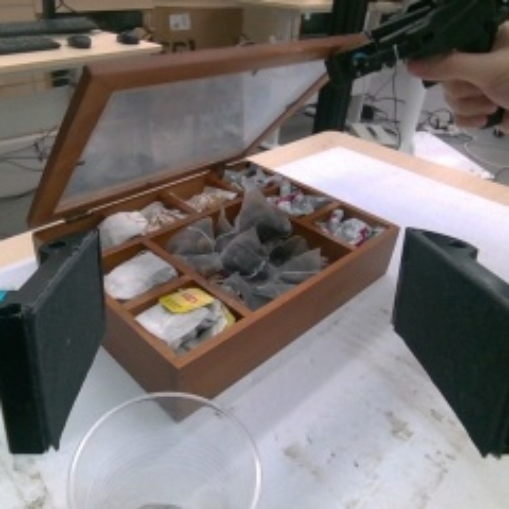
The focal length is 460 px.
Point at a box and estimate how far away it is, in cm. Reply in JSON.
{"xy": [177, 111], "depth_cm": 32.9}
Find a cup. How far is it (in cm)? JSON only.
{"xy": [168, 457], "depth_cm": 21.2}
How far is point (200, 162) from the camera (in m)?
0.45
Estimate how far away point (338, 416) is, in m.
0.30
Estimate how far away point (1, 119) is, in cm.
172.3
